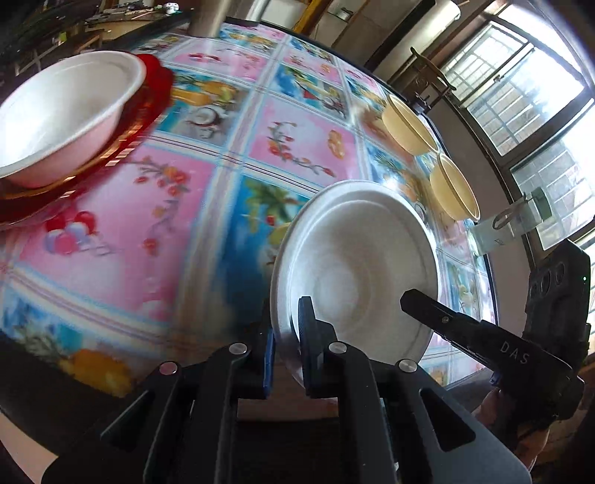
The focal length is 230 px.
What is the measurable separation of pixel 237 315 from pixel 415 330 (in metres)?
0.126

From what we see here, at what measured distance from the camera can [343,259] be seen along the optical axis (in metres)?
0.154

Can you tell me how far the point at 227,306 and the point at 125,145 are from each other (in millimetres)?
125

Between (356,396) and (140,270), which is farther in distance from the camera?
(140,270)

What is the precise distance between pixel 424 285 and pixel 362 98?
40.9 cm

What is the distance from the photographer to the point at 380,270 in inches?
6.27

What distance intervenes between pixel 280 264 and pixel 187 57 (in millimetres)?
325

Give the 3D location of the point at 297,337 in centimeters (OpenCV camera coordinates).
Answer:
(0.5, 4.3, 10.0)

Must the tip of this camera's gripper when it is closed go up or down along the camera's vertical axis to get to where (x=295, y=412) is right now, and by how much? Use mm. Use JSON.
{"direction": "down", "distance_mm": 78}

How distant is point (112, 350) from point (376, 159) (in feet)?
1.131

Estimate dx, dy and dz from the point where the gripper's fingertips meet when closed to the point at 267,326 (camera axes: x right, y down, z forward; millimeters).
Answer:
(-8, 1, -37)

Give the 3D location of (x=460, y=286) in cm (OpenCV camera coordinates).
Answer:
(27.1, 6.6, 27.6)

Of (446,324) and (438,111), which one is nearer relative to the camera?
(446,324)

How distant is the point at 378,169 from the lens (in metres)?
0.275

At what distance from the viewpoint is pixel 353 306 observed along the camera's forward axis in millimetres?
156

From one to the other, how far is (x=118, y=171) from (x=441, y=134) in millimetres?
1874

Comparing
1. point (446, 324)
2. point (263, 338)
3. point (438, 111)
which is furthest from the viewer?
point (438, 111)

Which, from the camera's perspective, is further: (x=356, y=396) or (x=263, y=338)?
(x=263, y=338)

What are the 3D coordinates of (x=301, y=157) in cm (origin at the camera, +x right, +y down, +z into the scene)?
(1.5, -8.6, 21.6)

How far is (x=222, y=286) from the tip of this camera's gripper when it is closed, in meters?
0.041

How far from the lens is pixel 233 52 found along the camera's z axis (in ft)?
0.882

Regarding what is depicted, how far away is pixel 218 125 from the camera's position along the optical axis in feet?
0.619

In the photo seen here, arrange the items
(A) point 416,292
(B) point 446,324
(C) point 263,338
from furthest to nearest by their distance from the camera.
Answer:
1. (A) point 416,292
2. (B) point 446,324
3. (C) point 263,338

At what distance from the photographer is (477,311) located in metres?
0.288

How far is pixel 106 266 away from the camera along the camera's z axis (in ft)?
0.352

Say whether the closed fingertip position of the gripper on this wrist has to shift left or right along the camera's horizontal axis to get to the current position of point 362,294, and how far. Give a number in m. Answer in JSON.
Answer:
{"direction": "right", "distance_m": 0.056}

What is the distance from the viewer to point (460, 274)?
0.288 m
